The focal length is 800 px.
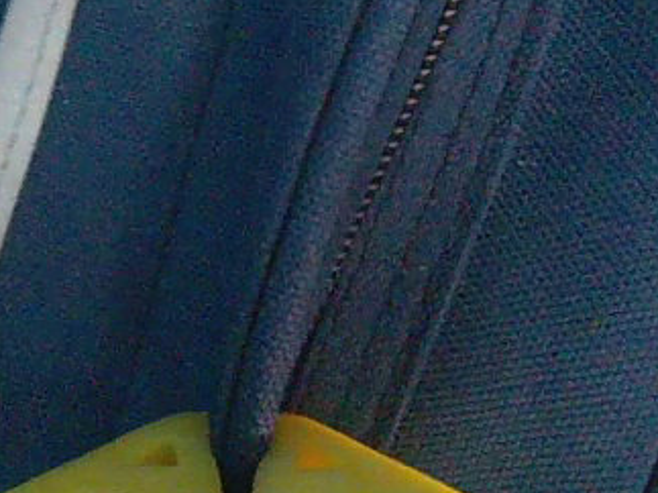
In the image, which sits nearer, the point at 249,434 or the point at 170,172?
the point at 249,434

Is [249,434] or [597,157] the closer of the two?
[249,434]

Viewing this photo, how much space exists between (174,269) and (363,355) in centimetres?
2.7

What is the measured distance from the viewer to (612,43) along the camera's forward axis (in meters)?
0.11

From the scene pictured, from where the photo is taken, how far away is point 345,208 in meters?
0.09

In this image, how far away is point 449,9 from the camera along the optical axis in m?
0.09

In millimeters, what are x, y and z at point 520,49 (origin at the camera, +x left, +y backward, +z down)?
(-24, -102, -25)

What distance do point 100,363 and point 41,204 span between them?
0.074ft

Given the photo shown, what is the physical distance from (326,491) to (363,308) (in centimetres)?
2.6

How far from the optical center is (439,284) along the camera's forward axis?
3.89 inches

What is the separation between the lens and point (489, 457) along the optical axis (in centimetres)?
9.8

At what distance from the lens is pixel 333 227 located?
0.291 feet

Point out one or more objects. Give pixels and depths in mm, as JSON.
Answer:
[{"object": "zipper", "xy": [426, 68], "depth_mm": 94}]

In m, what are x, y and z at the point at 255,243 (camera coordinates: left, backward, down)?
(0.008, -0.088, 0.000)

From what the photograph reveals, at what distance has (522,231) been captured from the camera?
101 millimetres

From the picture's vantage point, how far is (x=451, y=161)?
0.10 metres
